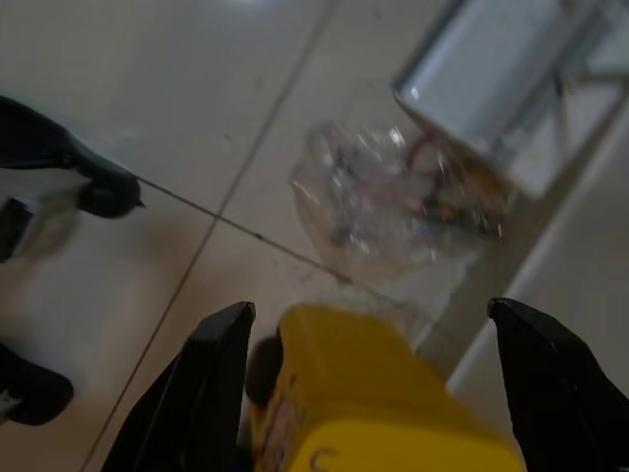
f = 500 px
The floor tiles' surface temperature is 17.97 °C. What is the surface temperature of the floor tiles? The floor tiles' surface temperature is 17.97 °C.
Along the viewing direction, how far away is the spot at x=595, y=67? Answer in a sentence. From the viewpoint of this photo, the spot at x=595, y=67 is 22.2 inches away.
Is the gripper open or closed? The gripper is open.
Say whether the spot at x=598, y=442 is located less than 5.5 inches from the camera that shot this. yes
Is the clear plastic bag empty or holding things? Holding things
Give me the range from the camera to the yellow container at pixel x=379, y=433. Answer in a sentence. The distance from the camera to the yellow container at pixel x=379, y=433 is 17.6 inches.
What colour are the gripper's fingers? The gripper's fingers are black.
